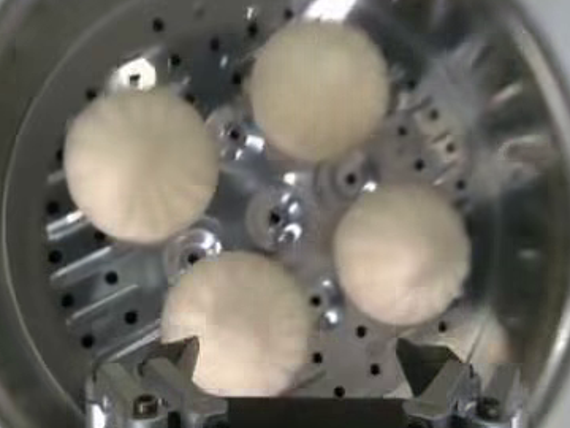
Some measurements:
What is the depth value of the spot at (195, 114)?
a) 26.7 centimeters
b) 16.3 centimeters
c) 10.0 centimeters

a) 26.7 centimeters

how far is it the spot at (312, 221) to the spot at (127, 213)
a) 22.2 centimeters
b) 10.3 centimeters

b) 10.3 centimeters

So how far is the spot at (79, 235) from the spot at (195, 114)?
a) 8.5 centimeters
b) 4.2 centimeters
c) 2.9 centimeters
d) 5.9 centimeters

a) 8.5 centimeters

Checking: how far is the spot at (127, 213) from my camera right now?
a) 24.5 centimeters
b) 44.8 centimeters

a) 24.5 centimeters

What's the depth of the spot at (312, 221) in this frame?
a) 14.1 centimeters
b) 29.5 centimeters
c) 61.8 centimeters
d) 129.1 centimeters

b) 29.5 centimeters

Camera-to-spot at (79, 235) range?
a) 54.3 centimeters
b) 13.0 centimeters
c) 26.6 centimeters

c) 26.6 centimeters

